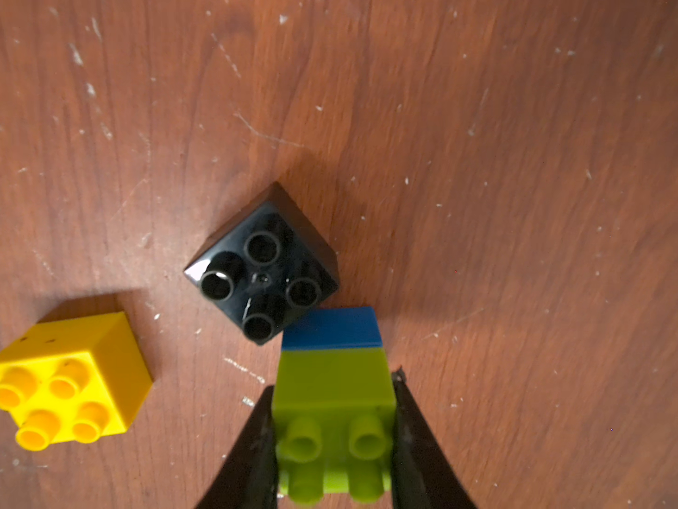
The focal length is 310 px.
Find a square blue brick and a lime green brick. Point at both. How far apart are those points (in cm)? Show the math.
Square blue brick: at (333, 328), depth ≈ 9.8 cm
Lime green brick: at (333, 396), depth ≈ 7.8 cm
Offset across the image ≈ 1.0 cm
Depth offset = 9.8 - 7.8 = 2.0 cm
Straight-line distance = √(offset across the image² + depth offset²) = √(1.0² + 2.0²) = 2.2 cm
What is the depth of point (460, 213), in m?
0.098
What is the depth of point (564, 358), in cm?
12.3
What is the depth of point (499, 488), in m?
0.148
